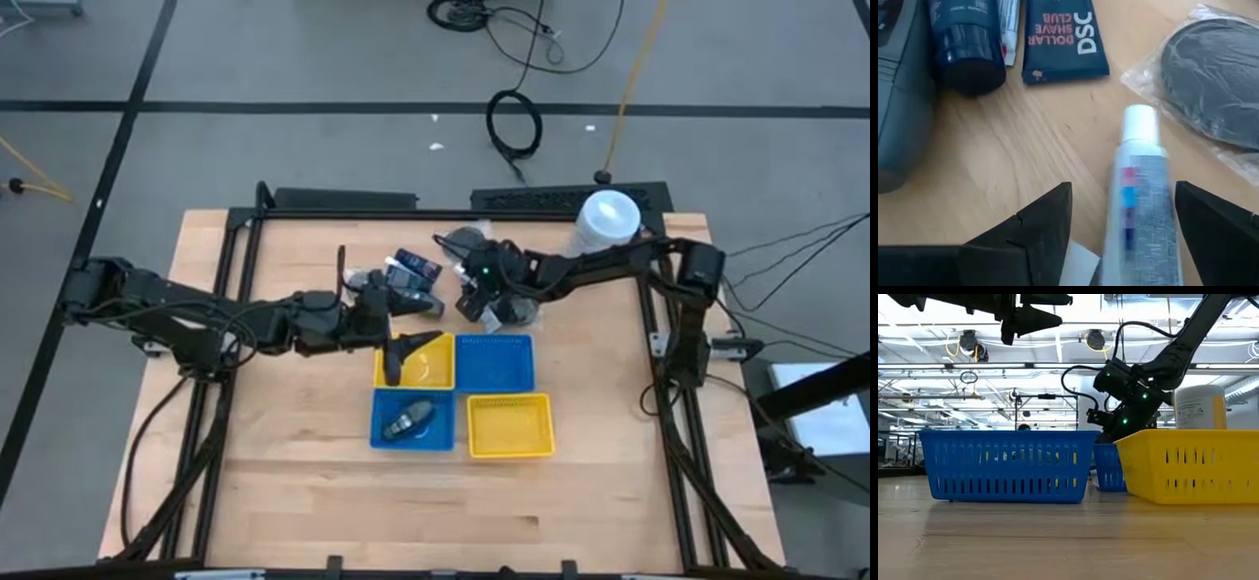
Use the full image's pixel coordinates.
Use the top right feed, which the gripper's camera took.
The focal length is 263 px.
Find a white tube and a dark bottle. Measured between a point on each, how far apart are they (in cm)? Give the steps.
White tube: pixel (1143, 206), depth ≈ 9.6 cm
Dark bottle: pixel (965, 36), depth ≈ 11.3 cm
Gap in the image plane ≈ 10.2 cm
Depth gap = 11.3 − 9.6 = 1.7 cm
Distance = √(gap in the image plane² + depth gap²) = √(10.2² + 1.7²) = 10.3 cm
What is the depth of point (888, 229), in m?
0.110
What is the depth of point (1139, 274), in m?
0.089
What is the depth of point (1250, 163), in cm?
12.9
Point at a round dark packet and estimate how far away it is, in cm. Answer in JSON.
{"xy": [1248, 92], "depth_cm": 13.3}
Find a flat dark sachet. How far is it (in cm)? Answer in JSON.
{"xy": [1060, 36], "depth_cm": 14.0}
